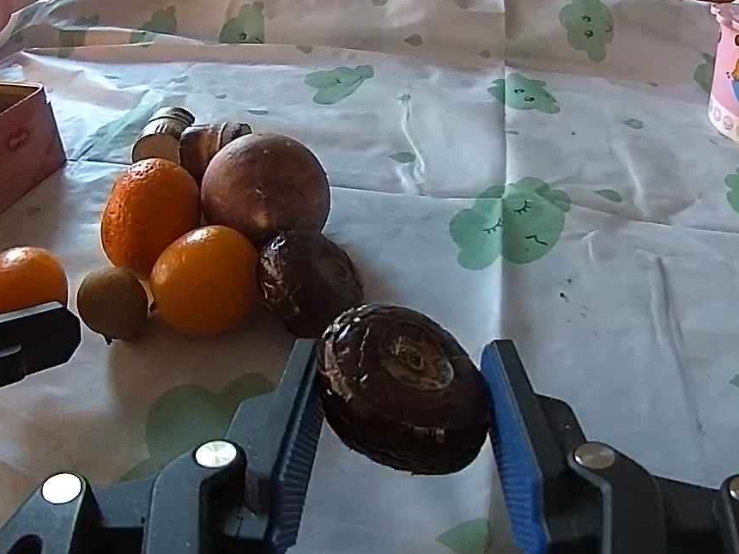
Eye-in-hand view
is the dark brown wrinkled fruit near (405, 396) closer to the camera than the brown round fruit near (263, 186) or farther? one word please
Closer.

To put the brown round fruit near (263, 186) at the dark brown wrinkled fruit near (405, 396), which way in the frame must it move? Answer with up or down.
Down.

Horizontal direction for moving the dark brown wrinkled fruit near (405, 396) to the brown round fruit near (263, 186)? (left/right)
Left.

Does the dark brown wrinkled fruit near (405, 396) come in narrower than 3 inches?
Yes.

